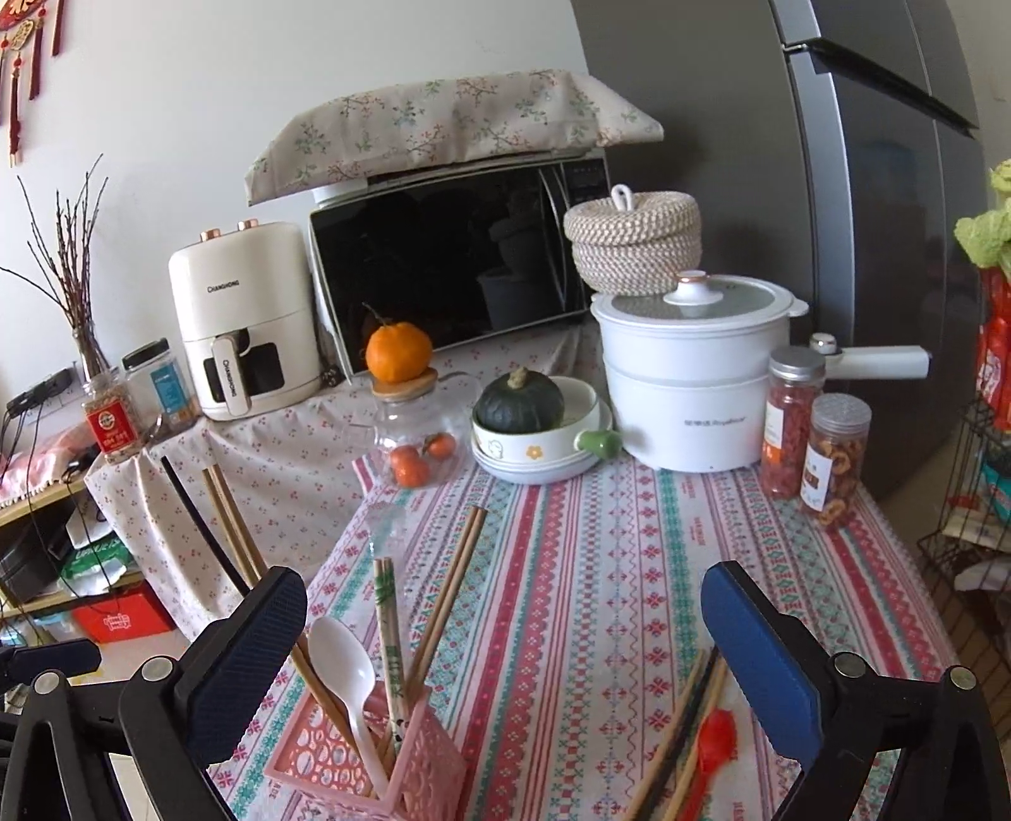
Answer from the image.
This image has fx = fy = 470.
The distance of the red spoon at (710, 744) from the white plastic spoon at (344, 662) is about 22.8 cm.
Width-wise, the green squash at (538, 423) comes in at 10.2 cm.
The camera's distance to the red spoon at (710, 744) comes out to 22.3 cm.
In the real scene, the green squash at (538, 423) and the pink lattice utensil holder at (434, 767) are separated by 37.7 cm, point to point.
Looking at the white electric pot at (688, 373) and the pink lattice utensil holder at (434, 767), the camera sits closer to the pink lattice utensil holder.
